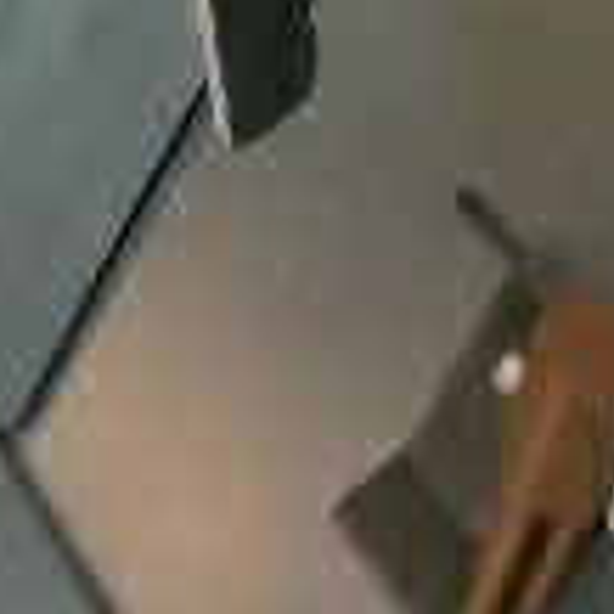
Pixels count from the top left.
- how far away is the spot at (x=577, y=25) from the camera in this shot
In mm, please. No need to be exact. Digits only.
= 356
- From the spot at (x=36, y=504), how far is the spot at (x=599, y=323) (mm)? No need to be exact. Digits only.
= 309
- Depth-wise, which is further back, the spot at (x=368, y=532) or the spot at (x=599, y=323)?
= spot at (x=368, y=532)
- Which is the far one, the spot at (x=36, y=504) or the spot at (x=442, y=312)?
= spot at (x=36, y=504)
